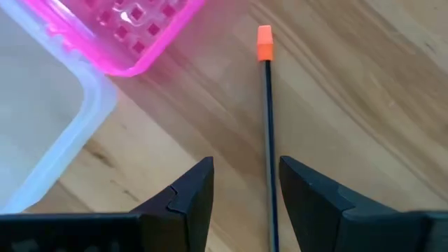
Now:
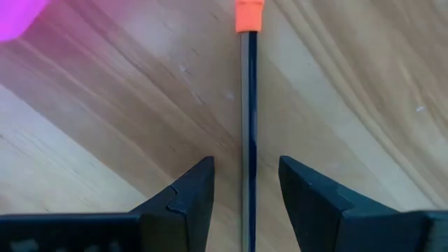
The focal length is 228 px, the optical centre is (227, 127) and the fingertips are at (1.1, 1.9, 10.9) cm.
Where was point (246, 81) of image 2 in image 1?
[266, 91]
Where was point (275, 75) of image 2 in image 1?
[285, 87]
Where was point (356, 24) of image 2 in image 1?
[336, 53]
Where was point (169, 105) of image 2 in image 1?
[222, 110]
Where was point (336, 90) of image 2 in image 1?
[328, 96]
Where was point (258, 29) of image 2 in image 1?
[271, 59]
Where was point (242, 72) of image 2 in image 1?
[264, 85]
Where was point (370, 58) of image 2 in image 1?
[349, 73]
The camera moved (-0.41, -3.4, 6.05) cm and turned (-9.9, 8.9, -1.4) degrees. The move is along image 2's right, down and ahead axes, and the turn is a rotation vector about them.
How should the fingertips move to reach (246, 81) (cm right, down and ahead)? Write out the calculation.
Match in image 1: (266, 91)
Lens distortion: small
With the camera's turn undone = (266, 91) rotated by (9.9, -8.9, 1.4) degrees = (232, 50)
Shift in y = 50 − 81 = -31 px
Pixels from centre = 50 − 127 = -77 px
Depth = (focal length × move down − pixels from centre × move ahead) / shift = (228 × (-3.4) − (-77) × 6.05) / (-31) = (-775.2 − (-465.85)) / (-31) = -309.35 / (-31) = 10.0 cm
Right of the camera = (x − centre x) × depth / focal length = (246 − 227) × 10.0 / 228 = 0.8 cm
Down from the camera = (y − centre y) × depth / focal length = (81 − 127) × 10.0 / 228 = -2.0 cm
From the fingertips = (right, down, depth) − fingertips = (0.8, -2.0, 10.0) − (1.1, 1.9, 10.9) = (-0.3, -3.9, -0.9) cm
Between the fingers? no
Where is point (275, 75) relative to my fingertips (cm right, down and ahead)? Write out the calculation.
Match in image 1: (285, 87)
Lens distortion: small
With the camera's turn undone = (285, 87) rotated by (9.9, -8.9, 1.4) degrees = (252, 47)
Shift in y = 47 − 75 = -28 px
Pixels from centre = 47 − 127 = -80 px
Depth = (focal length × move down − pixels from centre × move ahead) / shift = (228 × (-3.4) − (-80) × 6.05) / (-28) = (-775.2 − (-484)) / (-28) = -291.2 / (-28) = 10.4 cm
Right of the camera = (x − centre x) × depth / focal length = (275 − 227) × 10.4 / 228 = 2.2 cm
Down from the camera = (y − centre y) × depth / focal length = (75 − 127) × 10.4 / 228 = -2.4 cm
From the fingertips = (right, down, depth) − fingertips = (2.2, -2.4, 10.4) − (1.1, 1.9, 10.9) = (1.1, -4.3, -0.5) cm
Between the fingers? no
